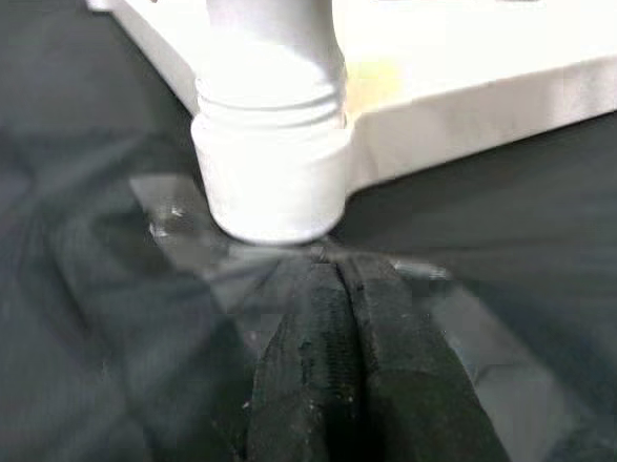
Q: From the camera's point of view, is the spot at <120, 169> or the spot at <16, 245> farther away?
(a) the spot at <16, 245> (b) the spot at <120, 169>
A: b
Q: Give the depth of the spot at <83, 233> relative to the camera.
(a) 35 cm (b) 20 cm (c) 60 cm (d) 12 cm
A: d
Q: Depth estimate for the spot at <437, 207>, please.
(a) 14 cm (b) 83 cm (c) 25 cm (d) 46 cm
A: a
